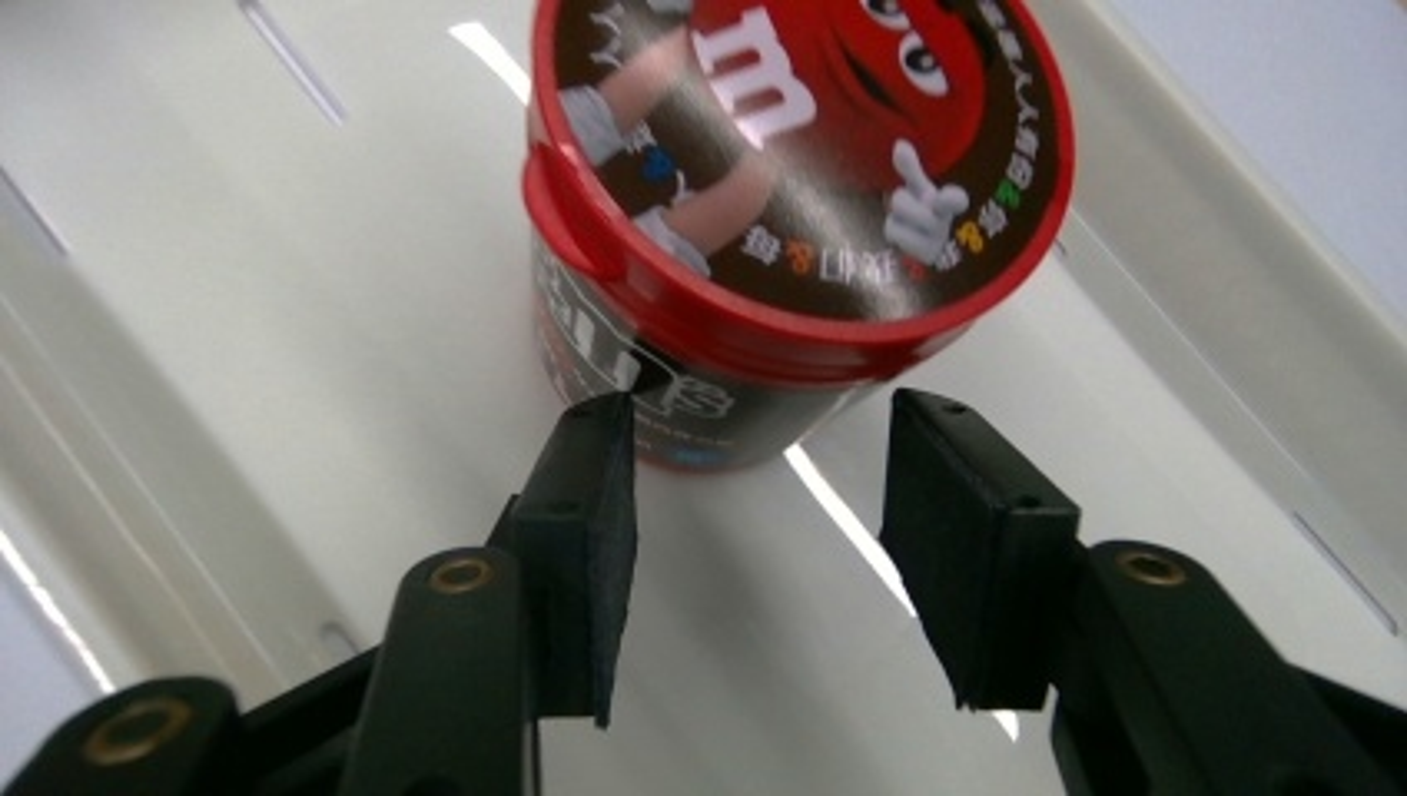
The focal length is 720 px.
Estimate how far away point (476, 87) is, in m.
0.16
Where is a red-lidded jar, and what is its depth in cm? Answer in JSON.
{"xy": [798, 174], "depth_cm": 8.4}
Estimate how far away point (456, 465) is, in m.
0.14
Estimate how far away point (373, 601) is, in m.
0.13
